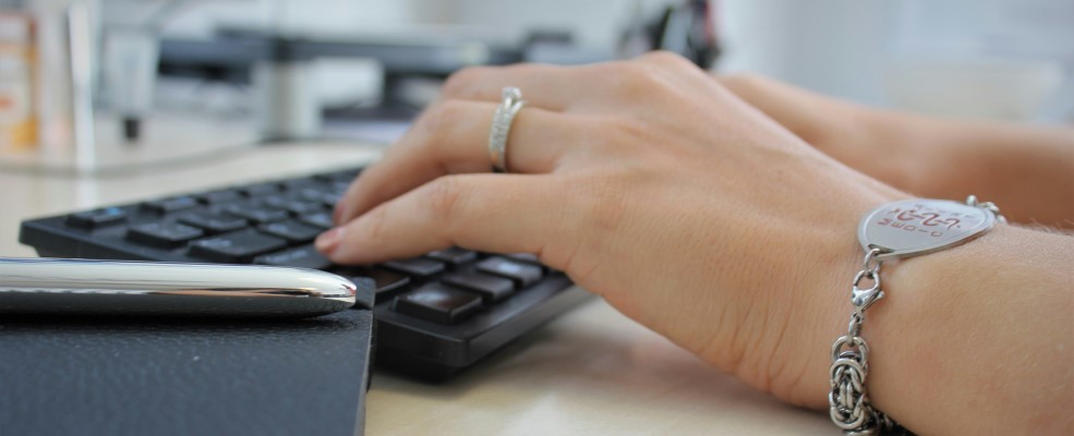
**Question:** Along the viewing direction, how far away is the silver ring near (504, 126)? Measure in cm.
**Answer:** about 33.3 centimeters

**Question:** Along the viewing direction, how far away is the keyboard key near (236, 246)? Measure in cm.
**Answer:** about 30.4 centimeters

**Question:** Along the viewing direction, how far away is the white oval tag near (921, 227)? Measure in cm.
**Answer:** about 28.2 centimeters

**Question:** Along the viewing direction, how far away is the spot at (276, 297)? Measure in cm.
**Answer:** about 24.3 centimeters

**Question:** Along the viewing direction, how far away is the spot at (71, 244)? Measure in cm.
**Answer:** about 30.3 centimeters

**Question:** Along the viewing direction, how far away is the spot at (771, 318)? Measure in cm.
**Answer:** about 28.2 centimeters

